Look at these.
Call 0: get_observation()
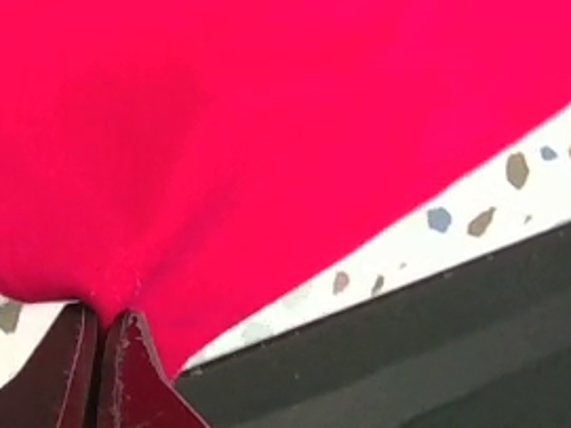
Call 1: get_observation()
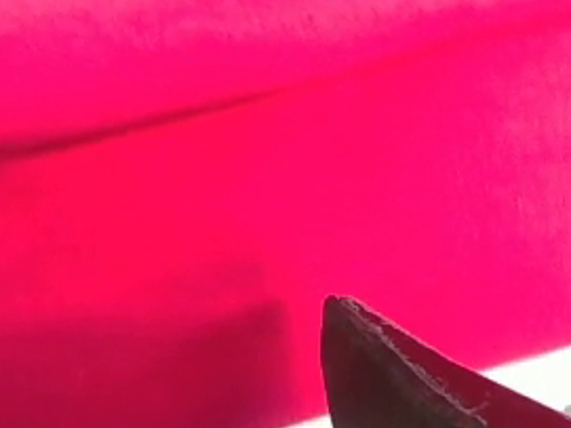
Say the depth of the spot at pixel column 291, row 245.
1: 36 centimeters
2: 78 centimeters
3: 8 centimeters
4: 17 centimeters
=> 4: 17 centimeters
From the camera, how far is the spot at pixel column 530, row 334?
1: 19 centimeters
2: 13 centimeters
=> 1: 19 centimeters
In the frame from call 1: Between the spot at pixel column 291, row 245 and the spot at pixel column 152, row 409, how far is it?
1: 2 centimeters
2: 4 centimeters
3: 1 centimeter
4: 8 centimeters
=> 2: 4 centimeters
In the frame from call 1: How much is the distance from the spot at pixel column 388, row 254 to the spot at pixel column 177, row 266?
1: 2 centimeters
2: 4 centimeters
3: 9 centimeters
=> 2: 4 centimeters
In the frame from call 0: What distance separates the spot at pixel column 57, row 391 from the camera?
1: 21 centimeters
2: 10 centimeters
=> 2: 10 centimeters
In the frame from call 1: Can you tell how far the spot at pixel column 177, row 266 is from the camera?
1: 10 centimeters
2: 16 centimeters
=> 2: 16 centimeters
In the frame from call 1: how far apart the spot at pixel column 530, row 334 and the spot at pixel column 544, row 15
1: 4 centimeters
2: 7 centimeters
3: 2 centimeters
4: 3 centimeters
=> 2: 7 centimeters
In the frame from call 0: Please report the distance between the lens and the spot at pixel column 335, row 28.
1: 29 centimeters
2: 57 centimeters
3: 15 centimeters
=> 1: 29 centimeters
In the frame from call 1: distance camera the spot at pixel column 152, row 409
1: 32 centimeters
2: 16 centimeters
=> 2: 16 centimeters
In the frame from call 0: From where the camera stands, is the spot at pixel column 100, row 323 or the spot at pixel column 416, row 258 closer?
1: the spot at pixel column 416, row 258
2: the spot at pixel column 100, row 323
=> 2: the spot at pixel column 100, row 323
